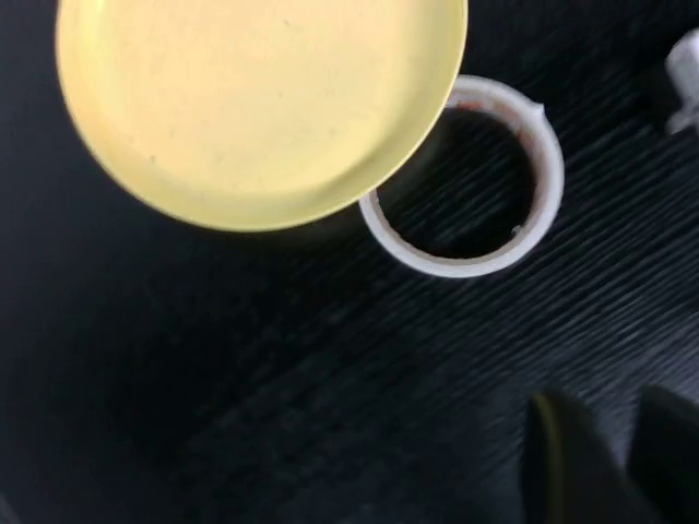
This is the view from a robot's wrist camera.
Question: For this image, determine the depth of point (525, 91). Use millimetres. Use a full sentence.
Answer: By my estimate, point (525, 91) is 337 mm from the camera.

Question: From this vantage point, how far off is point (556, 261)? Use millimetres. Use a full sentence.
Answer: The estimated depth of point (556, 261) from the camera is 329 mm.

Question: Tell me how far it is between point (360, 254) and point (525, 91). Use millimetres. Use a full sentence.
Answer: From point (360, 254) to point (525, 91) it is 118 mm.

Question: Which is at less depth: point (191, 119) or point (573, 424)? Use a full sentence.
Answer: Looking at point (191, 119) and point (573, 424), what sits nearer the lens is point (573, 424).

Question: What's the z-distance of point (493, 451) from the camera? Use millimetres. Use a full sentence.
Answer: Along the camera's viewing axis, point (493, 451) is 327 mm out.

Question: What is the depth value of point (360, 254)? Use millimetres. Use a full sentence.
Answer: Point (360, 254) lies at roughly 340 mm from the camera.

